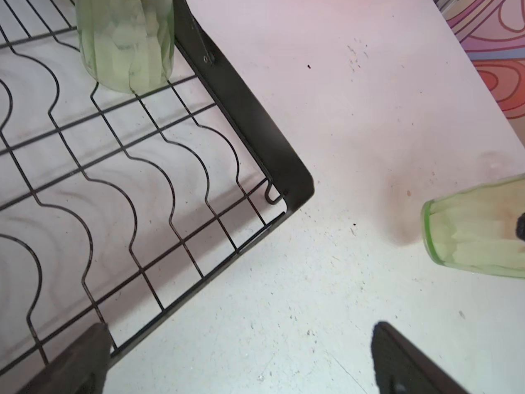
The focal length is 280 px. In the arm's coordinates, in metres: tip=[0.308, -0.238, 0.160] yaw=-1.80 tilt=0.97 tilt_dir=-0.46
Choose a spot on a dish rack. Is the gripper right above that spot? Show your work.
Dish rack: at (84, 198)
Spot straight below the gripper: (178, 338)
Offset right in the picture ~ -0.082 m
Offset up in the picture ~ 0.089 m
Picture right, in the arm's axes = (cos(yaw), sin(yaw)) = (cos(-1.80), sin(-1.80)) = (-0.227, -0.974)
Picture up, in the arm's axes = (-sin(yaw), cos(yaw)) = (0.974, -0.227)
Move = offset right * picture right + offset up * picture up = -0.082 * (-0.227, -0.974) + 0.089 * (0.974, -0.227) = (0.105, 0.060) m
New position = tip + move = (0.308, -0.238) + (0.105, 0.060) = (0.413, -0.178) m
Distance to move = sqrt(0.105**2 + 0.060**2) = 0.121 m
Lined up (within 0.02 m)? 0.121 >= 0.02, so no
